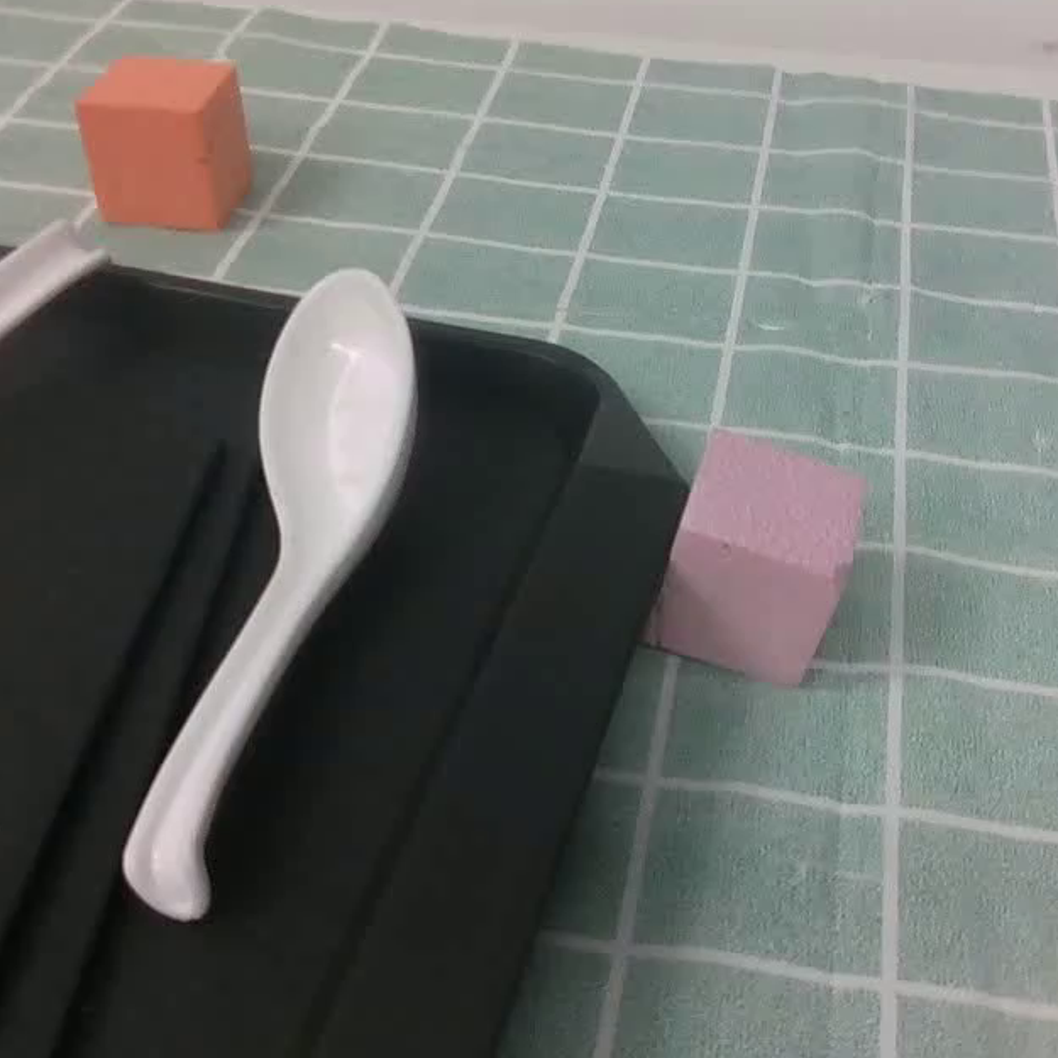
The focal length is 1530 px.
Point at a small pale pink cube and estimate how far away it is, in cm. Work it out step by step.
Position in the image: (760, 559)
Edges: (726, 665), (794, 456)
Size in the image = sqrt((794 - 726)**2 + (665 - 456)**2) = 220 px
Physical size ~ 4.4 cm
Depth = focal length * physical size / size in the image = 1530 * 4.4 / 220 = 30.6 cm
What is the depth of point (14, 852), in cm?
27.4
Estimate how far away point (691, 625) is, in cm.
30.8
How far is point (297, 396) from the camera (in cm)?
34.0
